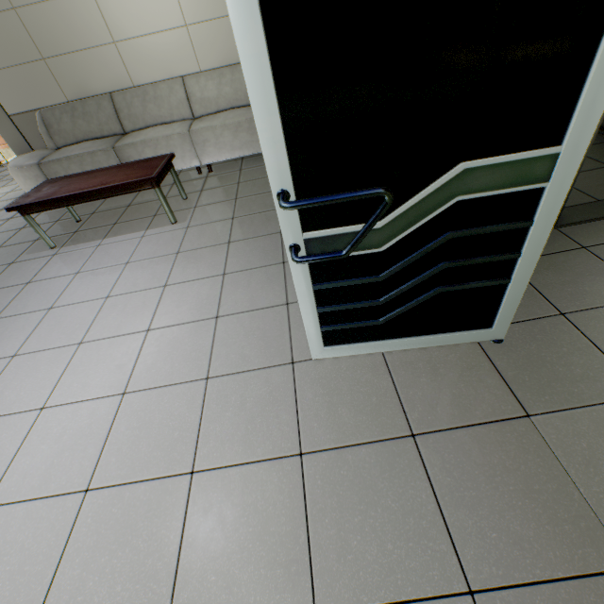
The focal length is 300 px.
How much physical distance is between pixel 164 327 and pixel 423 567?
6.25 ft

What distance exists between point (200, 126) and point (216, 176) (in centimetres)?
64

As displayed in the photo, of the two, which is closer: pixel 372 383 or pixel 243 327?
pixel 372 383

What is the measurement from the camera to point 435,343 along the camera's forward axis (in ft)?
5.27

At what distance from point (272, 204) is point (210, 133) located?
1697 mm

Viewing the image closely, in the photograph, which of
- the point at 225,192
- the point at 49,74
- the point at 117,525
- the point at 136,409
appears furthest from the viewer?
the point at 49,74

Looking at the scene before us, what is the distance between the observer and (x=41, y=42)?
399 cm

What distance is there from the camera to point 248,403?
158cm

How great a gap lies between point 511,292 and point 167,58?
5.22 m

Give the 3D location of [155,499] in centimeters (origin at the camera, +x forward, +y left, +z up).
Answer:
(131, 64, -86)

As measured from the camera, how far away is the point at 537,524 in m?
1.05

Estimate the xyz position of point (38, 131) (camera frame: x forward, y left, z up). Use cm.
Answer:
(463, 404, 261)

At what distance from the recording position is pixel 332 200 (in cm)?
96

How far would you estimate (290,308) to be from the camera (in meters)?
2.05

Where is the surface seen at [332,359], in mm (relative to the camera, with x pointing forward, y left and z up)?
(1689, -172, -319)

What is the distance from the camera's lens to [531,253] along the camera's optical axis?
4.02ft

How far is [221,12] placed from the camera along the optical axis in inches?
156

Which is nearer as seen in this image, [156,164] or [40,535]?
[40,535]

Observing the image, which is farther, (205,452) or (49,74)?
(49,74)

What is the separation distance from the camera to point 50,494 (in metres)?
1.40

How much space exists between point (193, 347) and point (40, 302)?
1.77 m

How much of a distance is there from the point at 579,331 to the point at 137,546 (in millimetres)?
2266

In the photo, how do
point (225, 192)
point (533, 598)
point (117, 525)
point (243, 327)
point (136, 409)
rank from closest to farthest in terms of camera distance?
point (533, 598)
point (117, 525)
point (136, 409)
point (243, 327)
point (225, 192)
